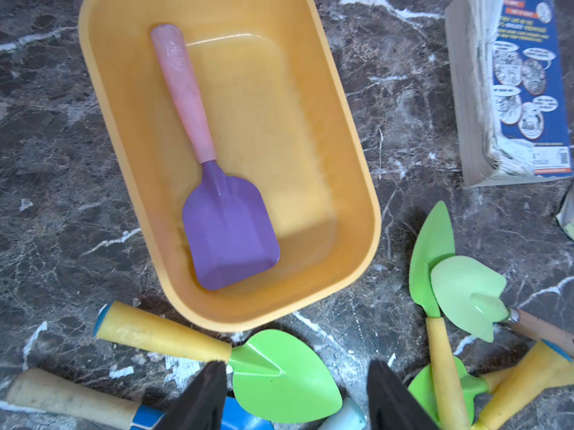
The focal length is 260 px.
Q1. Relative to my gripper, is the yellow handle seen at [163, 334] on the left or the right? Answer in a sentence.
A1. Aligning the TCP with the yellow handle seen at [163, 334] requires a shift to the left.

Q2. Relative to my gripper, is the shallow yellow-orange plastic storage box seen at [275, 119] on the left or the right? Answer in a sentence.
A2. Aligning the TCP with the shallow yellow-orange plastic storage box seen at [275, 119] requires a shift to the left.

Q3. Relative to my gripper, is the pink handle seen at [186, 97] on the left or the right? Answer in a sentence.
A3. Aligning the TCP with the pink handle seen at [186, 97] requires a shift to the left.

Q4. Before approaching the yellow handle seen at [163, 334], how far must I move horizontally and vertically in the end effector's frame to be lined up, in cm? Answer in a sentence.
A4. Aligning the claw with the yellow handle seen at [163, 334] in the tool frame takes 10.2 cm to the left and 6.9 cm down.

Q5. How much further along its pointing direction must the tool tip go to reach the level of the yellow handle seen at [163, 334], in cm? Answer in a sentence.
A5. The yellow handle seen at [163, 334] lies ahead of the gripper tips, along the gripper axis, by 7.9 cm.

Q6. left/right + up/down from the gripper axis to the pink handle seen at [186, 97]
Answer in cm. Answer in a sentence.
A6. The alignment correction needed for the pink handle seen at [186, 97] in the gripper's frame is 9.0 cm to the left and 8.2 cm up.

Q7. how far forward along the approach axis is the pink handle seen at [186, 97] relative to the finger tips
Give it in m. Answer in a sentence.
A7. Only counting the approach direction, the pink handle seen at [186, 97] is forward of the fingertip plane by 0.171 m.

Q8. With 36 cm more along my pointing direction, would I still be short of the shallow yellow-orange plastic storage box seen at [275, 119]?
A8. nope

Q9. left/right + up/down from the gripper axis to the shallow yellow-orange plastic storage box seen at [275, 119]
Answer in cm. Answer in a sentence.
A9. In the gripper's own frame, pointing the fingers straight at the shallow yellow-orange plastic storage box seen at [275, 119] calls for a shift of 2.1 cm to the left and 6.4 cm up.

